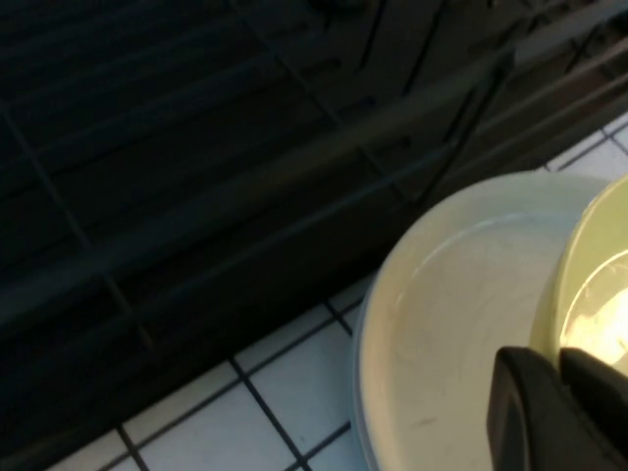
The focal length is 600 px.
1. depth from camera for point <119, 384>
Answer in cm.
Roughly 27.4 centimeters.
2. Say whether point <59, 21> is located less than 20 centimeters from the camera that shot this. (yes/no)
No.
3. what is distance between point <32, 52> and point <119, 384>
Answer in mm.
Roughly 214 millimeters.
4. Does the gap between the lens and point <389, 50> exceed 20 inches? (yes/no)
No.
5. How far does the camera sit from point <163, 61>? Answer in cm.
Roughly 37.7 centimeters.
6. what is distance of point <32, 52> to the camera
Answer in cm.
Roughly 36.1 centimeters.
